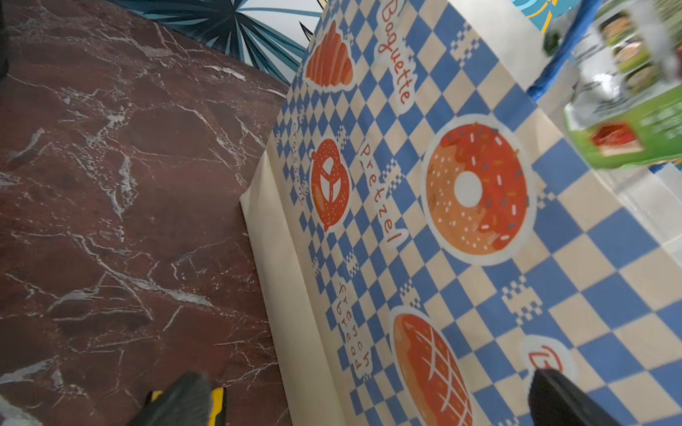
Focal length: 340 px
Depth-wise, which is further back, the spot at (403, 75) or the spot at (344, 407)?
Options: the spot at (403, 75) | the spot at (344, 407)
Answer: the spot at (344, 407)
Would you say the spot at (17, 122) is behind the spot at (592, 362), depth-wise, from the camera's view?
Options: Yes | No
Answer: Yes
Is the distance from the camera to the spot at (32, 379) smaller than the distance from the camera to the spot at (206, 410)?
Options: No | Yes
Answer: No
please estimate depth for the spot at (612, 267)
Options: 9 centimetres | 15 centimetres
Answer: 9 centimetres
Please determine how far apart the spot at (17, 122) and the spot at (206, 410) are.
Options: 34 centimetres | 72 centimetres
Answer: 34 centimetres
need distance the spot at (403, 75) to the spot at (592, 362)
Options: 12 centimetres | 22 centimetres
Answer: 12 centimetres
